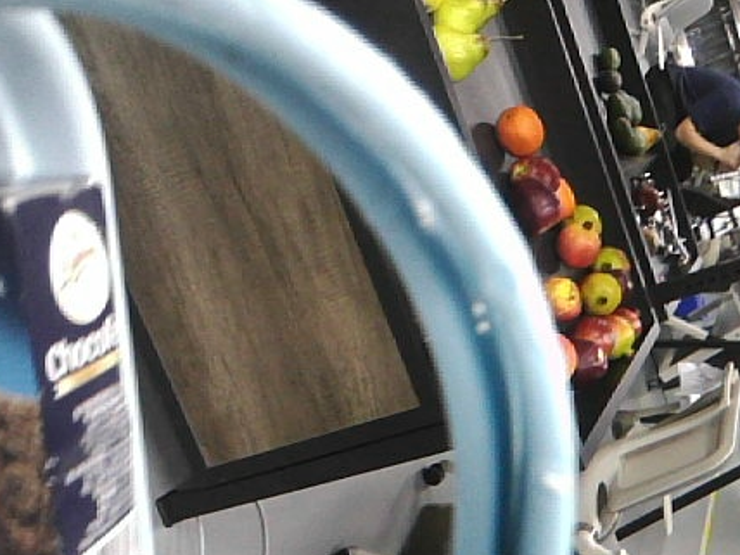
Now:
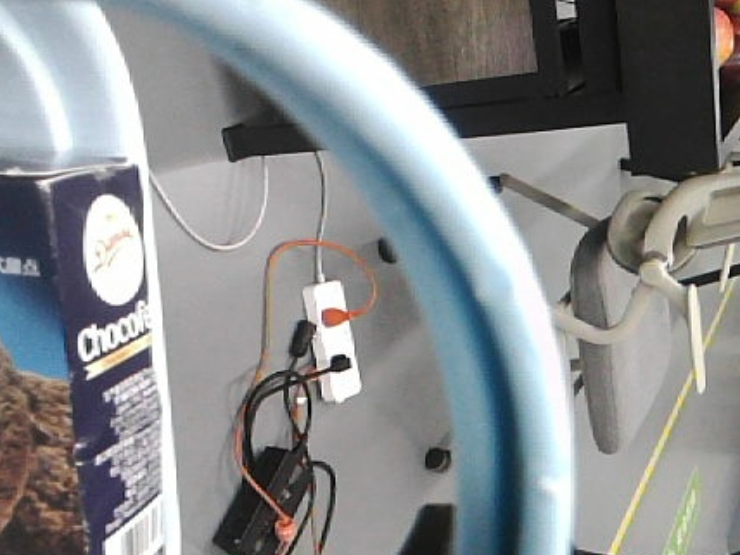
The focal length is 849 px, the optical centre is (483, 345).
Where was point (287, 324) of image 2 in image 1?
out of view
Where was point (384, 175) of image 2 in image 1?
moved
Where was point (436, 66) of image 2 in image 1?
[334, 416]
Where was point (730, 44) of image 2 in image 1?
[572, 358]
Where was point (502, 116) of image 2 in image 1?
[397, 448]
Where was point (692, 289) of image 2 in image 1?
[623, 554]
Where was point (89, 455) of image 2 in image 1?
moved
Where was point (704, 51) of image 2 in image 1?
hidden
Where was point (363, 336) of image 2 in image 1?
out of view
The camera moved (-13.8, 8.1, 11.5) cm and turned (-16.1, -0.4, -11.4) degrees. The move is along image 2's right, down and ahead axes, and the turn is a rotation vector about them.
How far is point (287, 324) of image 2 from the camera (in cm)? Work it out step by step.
In image 1: out of view, so can't triangulate
Depth ≈ 152.1 cm
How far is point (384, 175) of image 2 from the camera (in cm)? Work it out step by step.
In image 1: it moved, so can't triangulate
Depth ≈ 7.4 cm
